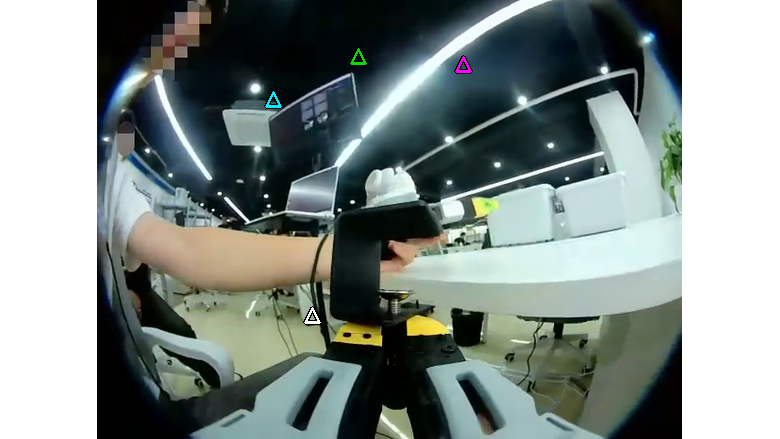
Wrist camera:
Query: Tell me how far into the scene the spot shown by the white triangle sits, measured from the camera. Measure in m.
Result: 1.74 m.
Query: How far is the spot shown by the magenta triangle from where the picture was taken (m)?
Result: 1.78 m.
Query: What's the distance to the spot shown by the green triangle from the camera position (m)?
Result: 1.68 m.
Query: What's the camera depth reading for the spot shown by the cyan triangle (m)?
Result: 1.90 m.
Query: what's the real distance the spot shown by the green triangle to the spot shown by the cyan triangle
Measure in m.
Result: 1.33 m.
